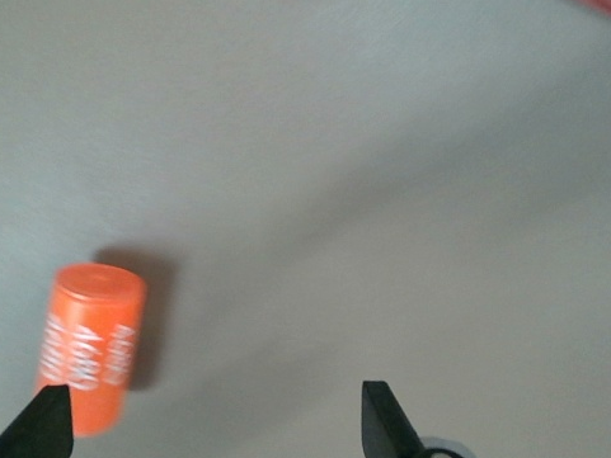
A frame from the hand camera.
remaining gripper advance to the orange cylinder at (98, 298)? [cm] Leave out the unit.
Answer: 7.7
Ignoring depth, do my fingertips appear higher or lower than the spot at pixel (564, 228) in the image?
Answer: lower
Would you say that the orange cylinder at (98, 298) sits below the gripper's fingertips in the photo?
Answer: no
